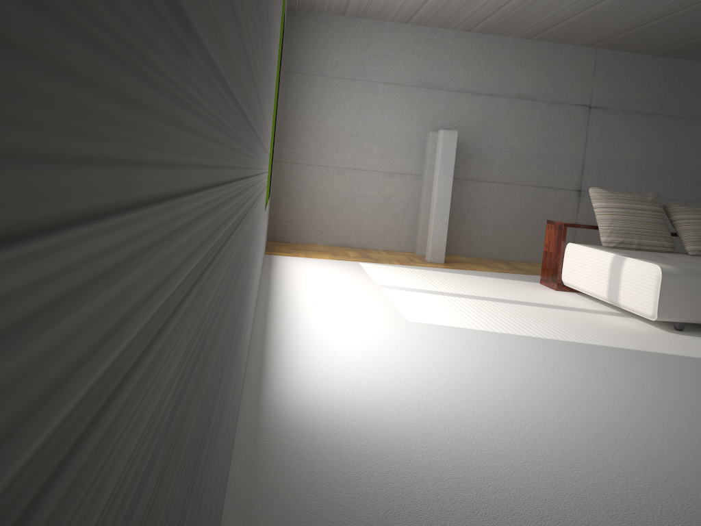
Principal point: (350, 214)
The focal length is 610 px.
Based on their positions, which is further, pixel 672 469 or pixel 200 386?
pixel 672 469

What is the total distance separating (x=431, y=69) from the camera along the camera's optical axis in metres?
8.42

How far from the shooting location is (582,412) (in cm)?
281

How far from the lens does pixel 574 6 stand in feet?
22.6

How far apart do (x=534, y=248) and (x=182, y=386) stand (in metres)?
8.69

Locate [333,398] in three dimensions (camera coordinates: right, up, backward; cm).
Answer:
(-7, -82, -269)

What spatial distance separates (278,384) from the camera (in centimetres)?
280

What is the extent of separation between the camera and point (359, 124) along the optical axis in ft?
27.4

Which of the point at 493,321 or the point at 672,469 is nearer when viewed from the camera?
the point at 672,469

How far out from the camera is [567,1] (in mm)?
6729

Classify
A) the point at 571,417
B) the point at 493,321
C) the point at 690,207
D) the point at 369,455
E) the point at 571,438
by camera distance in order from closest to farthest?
the point at 369,455, the point at 571,438, the point at 571,417, the point at 493,321, the point at 690,207

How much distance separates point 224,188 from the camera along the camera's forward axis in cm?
86

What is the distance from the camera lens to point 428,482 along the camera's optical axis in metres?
2.02

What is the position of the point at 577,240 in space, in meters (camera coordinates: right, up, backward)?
(3.32, -0.38, -8.86)

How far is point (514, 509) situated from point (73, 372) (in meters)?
1.97

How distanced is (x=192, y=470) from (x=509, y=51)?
28.1 feet

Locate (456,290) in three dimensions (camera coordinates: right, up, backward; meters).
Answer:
(1.01, -0.72, -5.80)

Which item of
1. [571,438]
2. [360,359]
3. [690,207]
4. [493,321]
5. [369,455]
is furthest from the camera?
[690,207]

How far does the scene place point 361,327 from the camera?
4.00 metres

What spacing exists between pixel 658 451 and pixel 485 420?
0.69 metres

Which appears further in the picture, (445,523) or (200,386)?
(445,523)

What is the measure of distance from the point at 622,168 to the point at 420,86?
3.24 meters

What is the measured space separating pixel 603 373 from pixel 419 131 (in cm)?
542
